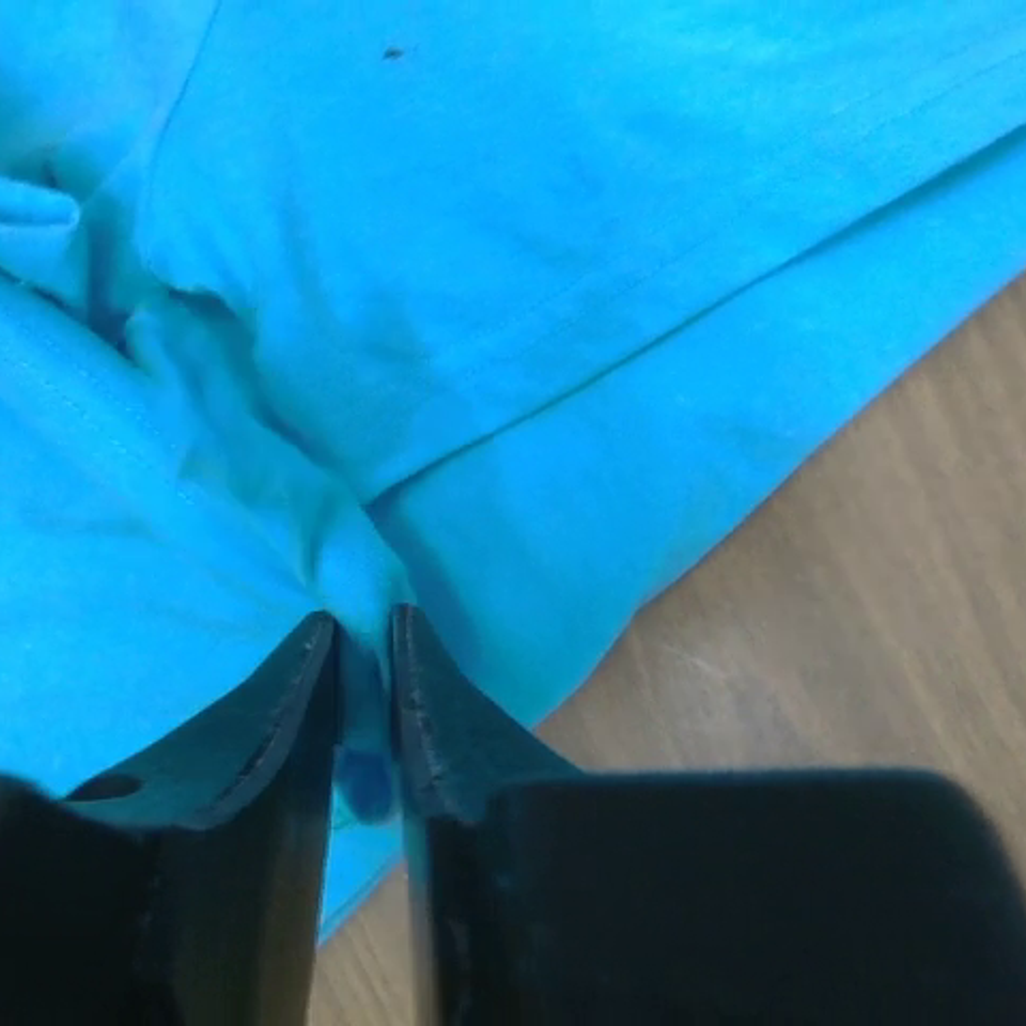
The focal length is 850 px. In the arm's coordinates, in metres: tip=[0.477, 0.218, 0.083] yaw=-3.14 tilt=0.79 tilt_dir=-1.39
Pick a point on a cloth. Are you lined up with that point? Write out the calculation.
Cloth: pixel (165, 330)
Going straight down, the gripper lands at: (403, 588)
Offset right in the image ≈ -0.048 m
Offset up in the image ≈ 0.056 m
Image right, in the arm's axes = (cos(yaw), sin(yaw)) = (cos(-3.14), sin(-3.14)) = (-1.000, -0.002)
Image up, in the arm's axes = (-sin(yaw), cos(yaw)) = (0.002, -1.000)
Move = offset right × image right + offset up × image up = -0.048 × (-1.000, -0.002) + 0.056 × (0.002, -1.000) = (0.048, -0.056) m
New position = tip + move = (0.477, 0.218) + (0.048, -0.056) = (0.525, 0.162) m
Length of the move = √(0.048² + (-0.056)²) = 0.074 m
Lined up (within 0.02 m)? 0.074 ≥ 0.02, so no
